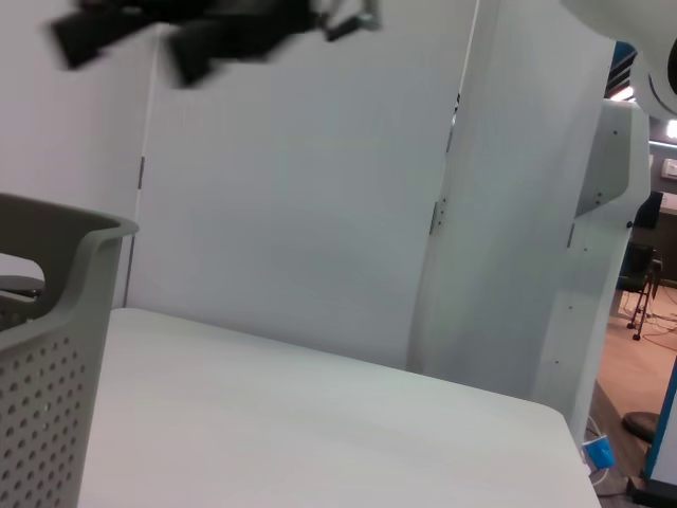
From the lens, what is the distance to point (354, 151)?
0.818m

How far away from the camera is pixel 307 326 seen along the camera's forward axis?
0.861m

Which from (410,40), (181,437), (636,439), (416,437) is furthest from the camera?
(636,439)

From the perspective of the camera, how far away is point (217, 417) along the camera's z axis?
1.901 ft

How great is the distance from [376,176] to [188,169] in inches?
9.71

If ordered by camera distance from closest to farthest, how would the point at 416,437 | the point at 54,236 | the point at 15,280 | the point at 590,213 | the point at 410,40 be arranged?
the point at 54,236 → the point at 15,280 → the point at 416,437 → the point at 410,40 → the point at 590,213

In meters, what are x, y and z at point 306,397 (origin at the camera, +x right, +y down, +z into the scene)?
(-0.026, 0.143, 0.662)

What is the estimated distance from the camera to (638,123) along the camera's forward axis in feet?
5.082

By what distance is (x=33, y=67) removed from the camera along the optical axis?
0.624 m

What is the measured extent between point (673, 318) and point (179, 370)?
212.87 inches

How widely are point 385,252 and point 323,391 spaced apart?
221 millimetres

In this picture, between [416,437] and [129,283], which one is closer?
[416,437]

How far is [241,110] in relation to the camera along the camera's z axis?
0.828 meters

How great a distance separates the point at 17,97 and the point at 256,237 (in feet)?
1.094

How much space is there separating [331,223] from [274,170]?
10.1 centimetres

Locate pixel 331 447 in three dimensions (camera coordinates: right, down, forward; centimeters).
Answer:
(0.0, 16.4, 56.1)

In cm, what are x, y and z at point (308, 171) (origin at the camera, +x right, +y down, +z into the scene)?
(-3.0, -11.1, 82.9)

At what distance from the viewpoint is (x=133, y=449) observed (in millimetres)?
500

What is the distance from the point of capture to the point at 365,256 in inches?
32.93

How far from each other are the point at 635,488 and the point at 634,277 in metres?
1.751

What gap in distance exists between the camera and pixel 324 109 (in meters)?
0.815

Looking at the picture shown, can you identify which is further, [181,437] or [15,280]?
[181,437]

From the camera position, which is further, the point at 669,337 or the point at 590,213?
the point at 669,337
